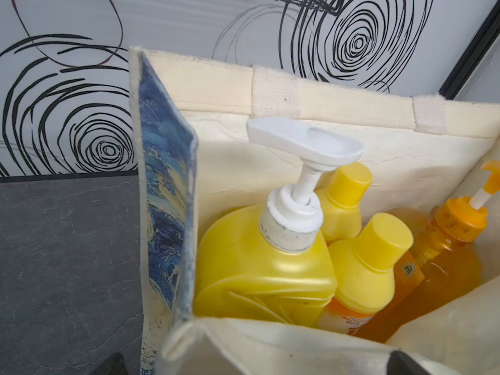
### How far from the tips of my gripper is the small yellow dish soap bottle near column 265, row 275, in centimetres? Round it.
I'd put it at 7 centimetres.

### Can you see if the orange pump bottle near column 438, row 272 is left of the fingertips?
no

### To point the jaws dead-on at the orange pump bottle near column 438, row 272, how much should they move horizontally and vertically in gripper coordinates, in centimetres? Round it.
It's 16 centimetres to the right and 7 centimetres down in the gripper's frame.

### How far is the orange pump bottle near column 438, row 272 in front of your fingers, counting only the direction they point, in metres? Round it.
About 0.13 metres.

